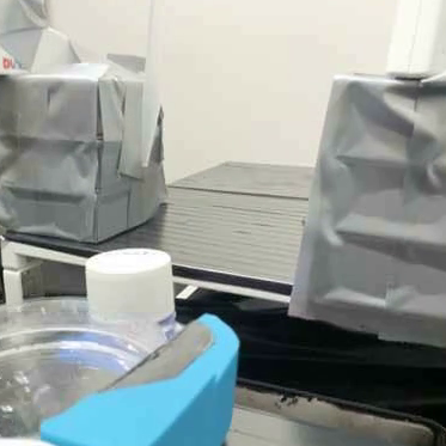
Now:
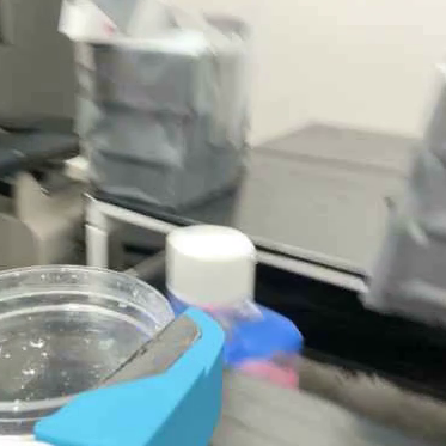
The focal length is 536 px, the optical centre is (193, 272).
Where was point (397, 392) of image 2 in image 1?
[335, 411]
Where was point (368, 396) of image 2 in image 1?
[309, 416]
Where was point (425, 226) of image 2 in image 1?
[338, 229]
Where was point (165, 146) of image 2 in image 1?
[76, 177]
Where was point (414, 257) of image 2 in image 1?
[332, 262]
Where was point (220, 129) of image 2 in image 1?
[132, 158]
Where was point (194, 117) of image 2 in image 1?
[103, 145]
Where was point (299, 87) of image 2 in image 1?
[212, 131]
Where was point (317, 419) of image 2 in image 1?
[249, 426]
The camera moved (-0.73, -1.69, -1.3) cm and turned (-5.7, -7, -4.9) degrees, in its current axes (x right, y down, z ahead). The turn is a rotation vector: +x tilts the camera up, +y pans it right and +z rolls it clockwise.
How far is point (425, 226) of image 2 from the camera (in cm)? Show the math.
Same point in image 1: (338, 229)
Lens distortion: small
Corrected for the turn = (338, 229) rotated by (5.7, 7, 4.9) degrees = (419, 188)
Disparity in y = 188 − 226 = -38 px
Pixels from centre = 188 − 272 = -84 px
Depth = (focal length × move down − pixels from centre × move ahead) / disparity = (536 × (-1.69) − (-84) × (-1.3)) / (-38) = (-905.84 − 109.2) / (-38) = -1015.04 / (-38) = 26.7 cm
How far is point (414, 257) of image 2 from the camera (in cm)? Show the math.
Same point in image 1: (332, 262)
Lens distortion: small
Corrected for the turn = (332, 262) rotated by (5.7, 7, 4.9) degrees = (408, 222)
Disparity in y = 222 − 257 = -35 px
Pixels from centre = 222 − 272 = -50 px
Depth = (focal length × move down − pixels from centre × move ahead) / disparity = (536 × (-1.69) − (-50) × (-1.3)) / (-35) = (-905.84 − 65) / (-35) = -970.84 / (-35) = 27.7 cm
